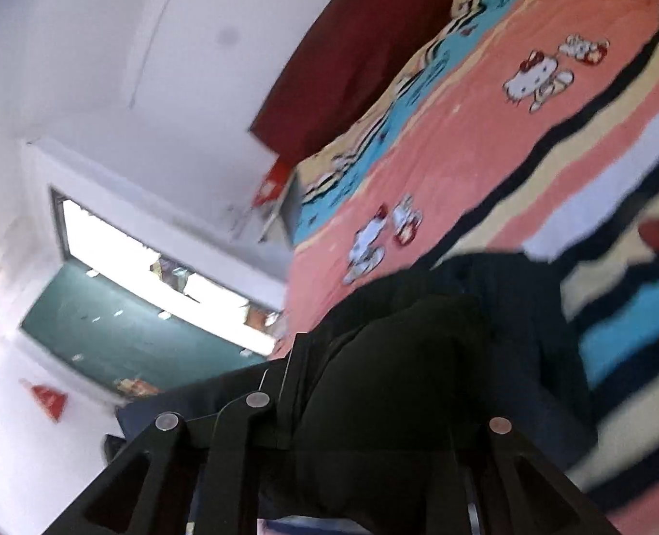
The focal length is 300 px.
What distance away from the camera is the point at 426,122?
0.738 m

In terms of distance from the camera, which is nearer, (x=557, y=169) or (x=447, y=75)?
(x=557, y=169)

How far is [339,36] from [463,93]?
0.919 m

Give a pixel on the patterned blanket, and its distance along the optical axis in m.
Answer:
(496, 141), 0.438 m

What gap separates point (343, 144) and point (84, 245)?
87.19 inches

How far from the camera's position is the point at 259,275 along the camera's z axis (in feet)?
5.143

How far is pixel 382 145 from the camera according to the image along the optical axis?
38.43 inches

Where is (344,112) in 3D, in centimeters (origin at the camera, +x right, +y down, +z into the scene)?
(7.6, -81.2, 141.2)

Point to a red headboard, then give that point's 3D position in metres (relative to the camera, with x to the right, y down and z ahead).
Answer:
(356,48), at (0.129, -1.077, 1.172)

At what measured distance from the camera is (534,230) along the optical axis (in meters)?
0.302

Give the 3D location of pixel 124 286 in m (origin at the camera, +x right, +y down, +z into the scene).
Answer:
(-1.630, 0.152, 1.965)

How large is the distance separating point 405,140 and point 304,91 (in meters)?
0.865

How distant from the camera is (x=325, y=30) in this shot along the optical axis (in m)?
1.141

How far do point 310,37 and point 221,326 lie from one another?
2.185 metres

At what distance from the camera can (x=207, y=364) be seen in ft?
6.742

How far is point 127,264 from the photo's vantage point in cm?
207.6

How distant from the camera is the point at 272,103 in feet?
4.839

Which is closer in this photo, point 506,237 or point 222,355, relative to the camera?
point 506,237

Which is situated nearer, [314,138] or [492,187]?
[492,187]
